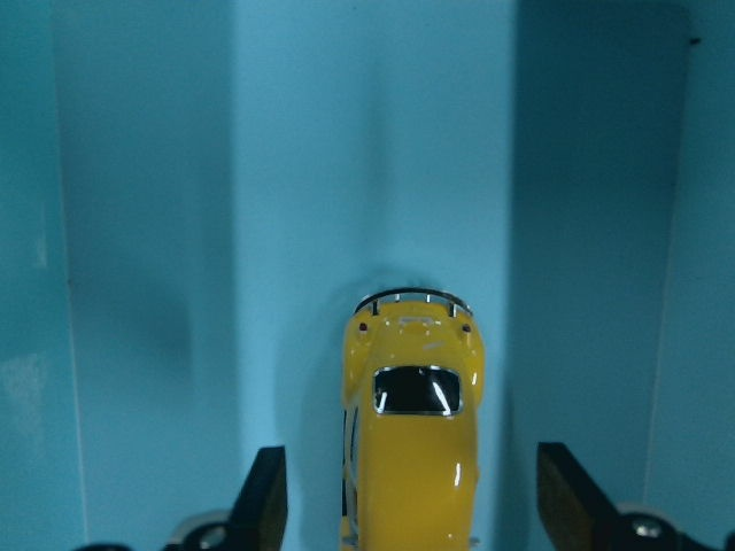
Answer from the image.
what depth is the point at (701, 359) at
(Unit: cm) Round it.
It's 18 cm away.
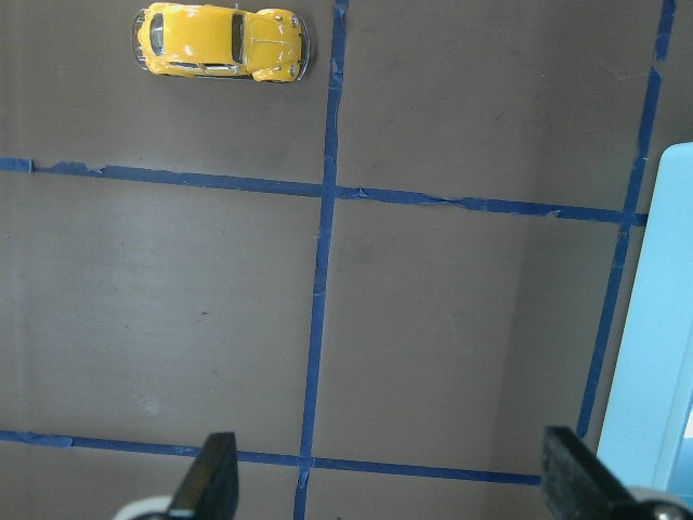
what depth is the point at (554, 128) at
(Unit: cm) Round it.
It's 38 cm away.
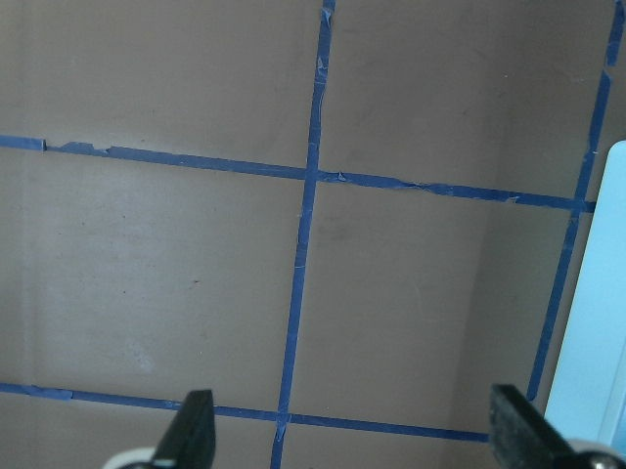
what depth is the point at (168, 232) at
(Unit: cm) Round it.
It's 41 cm away.
